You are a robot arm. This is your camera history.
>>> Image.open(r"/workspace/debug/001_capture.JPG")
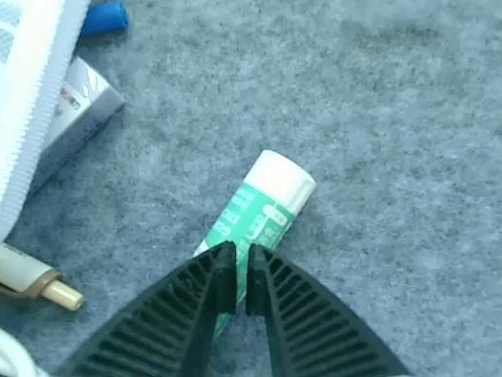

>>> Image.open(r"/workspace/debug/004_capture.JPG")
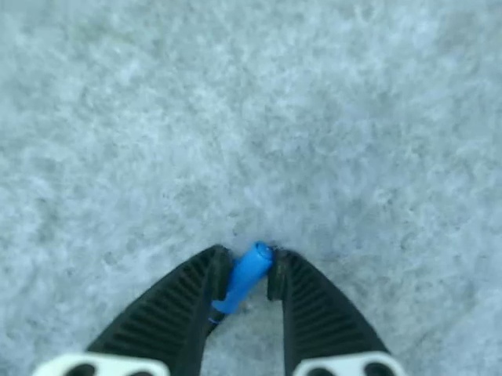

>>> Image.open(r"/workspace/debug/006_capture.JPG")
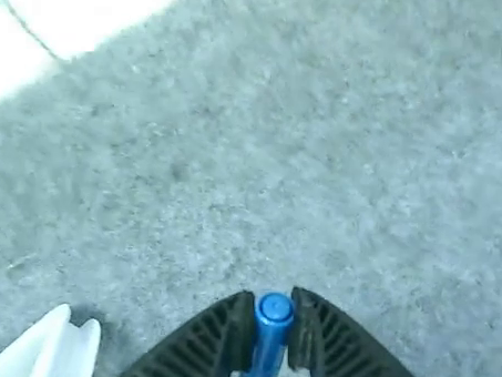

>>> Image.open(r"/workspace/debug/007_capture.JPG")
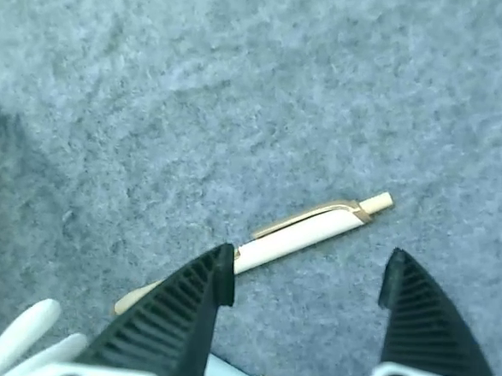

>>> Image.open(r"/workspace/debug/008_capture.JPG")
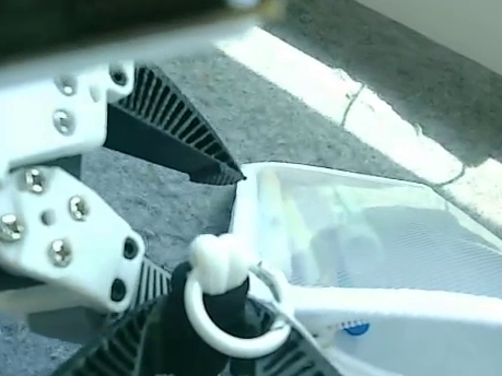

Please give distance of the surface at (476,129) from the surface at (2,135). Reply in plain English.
From the surface at (476,129) to the surface at (2,135) it is 15.2 in.
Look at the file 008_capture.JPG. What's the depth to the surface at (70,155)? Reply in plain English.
Seen from the camera, the surface at (70,155) lies at a depth of 3.9 in.
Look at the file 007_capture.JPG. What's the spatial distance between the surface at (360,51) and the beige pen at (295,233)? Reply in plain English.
The direct distance between the surface at (360,51) and the beige pen at (295,233) works out to 2.9 in.
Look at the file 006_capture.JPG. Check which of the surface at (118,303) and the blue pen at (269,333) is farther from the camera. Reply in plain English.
Of the surface at (118,303) and the blue pen at (269,333), the one with the larger depth is the surface at (118,303).
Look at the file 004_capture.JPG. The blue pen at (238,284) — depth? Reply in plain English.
The camera's distance to the blue pen at (238,284) comes out to 4.4 in.
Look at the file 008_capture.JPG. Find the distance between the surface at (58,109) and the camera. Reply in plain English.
Relative to the camera, the surface at (58,109) sits at a depth of 3.7 in.
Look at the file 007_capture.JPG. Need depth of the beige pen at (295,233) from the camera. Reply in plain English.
The depth of the beige pen at (295,233) is 6.2 in.
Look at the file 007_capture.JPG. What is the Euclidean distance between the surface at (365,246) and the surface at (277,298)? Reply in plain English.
Going straight from the surface at (365,246) to the surface at (277,298) covers 1.9 in.
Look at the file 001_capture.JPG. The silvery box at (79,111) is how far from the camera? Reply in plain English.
The camera sees the silvery box at (79,111) at a depth of 5.5 in.
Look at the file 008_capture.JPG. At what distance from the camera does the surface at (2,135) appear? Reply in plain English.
The camera is separated from the surface at (2,135) by 3.0 in.
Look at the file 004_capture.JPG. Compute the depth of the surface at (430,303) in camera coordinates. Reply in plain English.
The picture puts the surface at (430,303) at a depth of 5.1 in.
